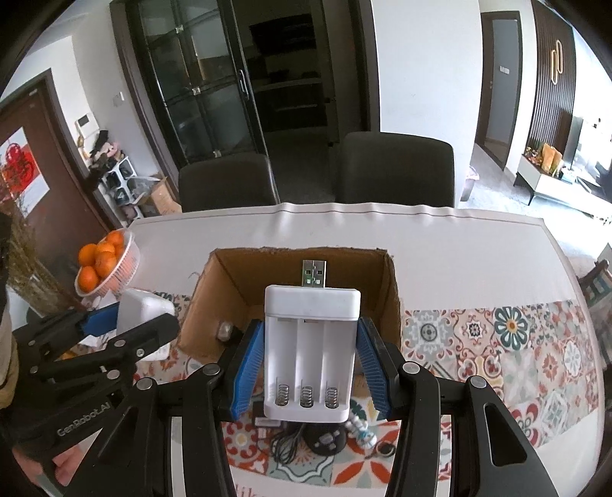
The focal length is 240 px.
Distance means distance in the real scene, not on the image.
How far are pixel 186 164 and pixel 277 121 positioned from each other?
6.012 ft

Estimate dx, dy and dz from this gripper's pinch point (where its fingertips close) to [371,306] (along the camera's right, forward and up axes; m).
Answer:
(0.096, 0.225, -0.031)

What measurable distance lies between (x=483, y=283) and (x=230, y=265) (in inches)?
18.12

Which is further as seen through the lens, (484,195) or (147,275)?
(484,195)

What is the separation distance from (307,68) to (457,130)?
2404 mm

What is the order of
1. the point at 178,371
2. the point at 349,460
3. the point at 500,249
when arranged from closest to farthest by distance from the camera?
the point at 349,460
the point at 178,371
the point at 500,249

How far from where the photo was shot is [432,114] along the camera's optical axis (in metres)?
0.972

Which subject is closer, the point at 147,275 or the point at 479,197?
the point at 147,275

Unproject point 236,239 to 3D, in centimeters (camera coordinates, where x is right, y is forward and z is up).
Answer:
(-17.5, 54.9, 5.7)

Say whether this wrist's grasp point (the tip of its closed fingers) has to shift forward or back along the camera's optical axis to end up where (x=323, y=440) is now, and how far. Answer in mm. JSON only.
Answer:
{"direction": "forward", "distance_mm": 110}

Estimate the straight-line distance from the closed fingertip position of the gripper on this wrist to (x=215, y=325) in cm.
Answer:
22.3

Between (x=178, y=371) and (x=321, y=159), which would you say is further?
(x=321, y=159)

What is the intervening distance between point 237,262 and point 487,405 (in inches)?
12.29

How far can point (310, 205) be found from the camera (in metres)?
0.589

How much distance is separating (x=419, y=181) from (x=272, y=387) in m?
0.708

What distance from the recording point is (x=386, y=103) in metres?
0.982

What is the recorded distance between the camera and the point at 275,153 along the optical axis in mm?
2507

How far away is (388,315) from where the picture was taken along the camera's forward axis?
0.862 feet

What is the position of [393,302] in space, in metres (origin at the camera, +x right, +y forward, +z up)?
(0.088, 0.236, -0.041)

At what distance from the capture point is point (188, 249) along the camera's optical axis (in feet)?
1.824

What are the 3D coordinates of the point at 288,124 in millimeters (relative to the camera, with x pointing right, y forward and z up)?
(-293, 2858, 1919)

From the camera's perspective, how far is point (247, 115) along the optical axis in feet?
3.979

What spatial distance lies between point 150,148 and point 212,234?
4.687ft

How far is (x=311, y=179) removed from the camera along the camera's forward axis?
6.594 feet

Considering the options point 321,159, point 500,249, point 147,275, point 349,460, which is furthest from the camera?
point 321,159

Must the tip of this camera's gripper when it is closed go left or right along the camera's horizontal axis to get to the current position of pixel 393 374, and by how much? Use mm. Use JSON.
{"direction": "right", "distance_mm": 27}

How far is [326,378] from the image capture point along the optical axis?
0.108 metres
